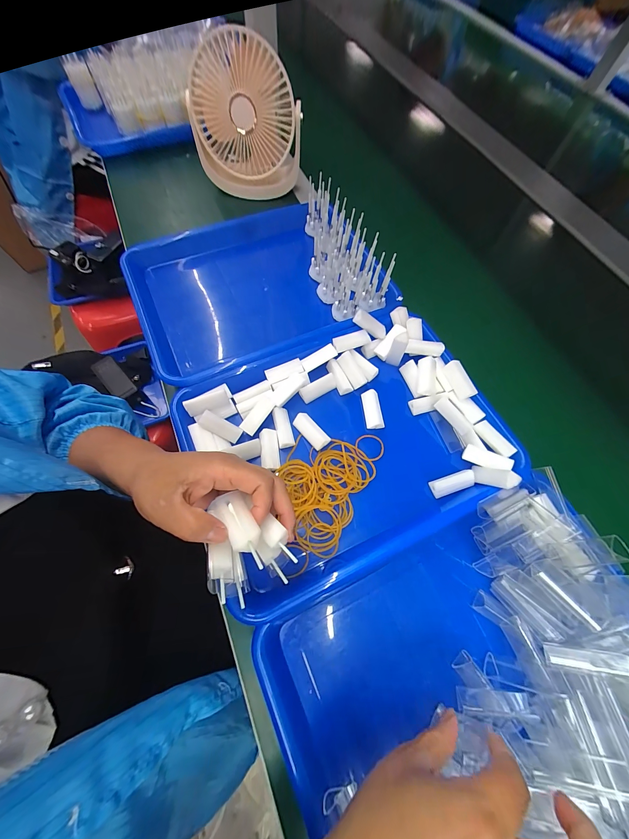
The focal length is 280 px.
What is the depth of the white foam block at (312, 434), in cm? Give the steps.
Opposite edges: (296, 415), (326, 446)
Actual size ≈ 4.9 cm
Size in the image = sqrt((326 - 296)^2 + (446 - 415)^2) = 43 px
Depth = focal length * actual size / size in the image = 280 * 4.9 / 43 = 31.9 cm
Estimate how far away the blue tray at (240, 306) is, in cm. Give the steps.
Opposite edges: (132, 303), (312, 252)
Actual size ≈ 26.3 cm
Size in the image = sqrt((312 - 132)^2 + (303 - 252)^2) = 187 px
Depth = focal length * actual size / size in the image = 280 * 26.3 / 187 = 39.4 cm
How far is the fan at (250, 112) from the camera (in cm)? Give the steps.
Opposite edges: (244, 25), (244, 199)
Actual size ≈ 26.0 cm
Size in the image = 199 - 25 = 174 px
Depth = focal length * actual size / size in the image = 280 * 26.0 / 174 = 41.8 cm
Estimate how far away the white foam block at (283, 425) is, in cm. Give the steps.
Opposite edges: (277, 407), (287, 448)
Actual size ≈ 4.8 cm
Size in the image = sqrt((287 - 277)^2 + (448 - 407)^2) = 42 px
Depth = focal length * actual size / size in the image = 280 * 4.8 / 42 = 32.0 cm
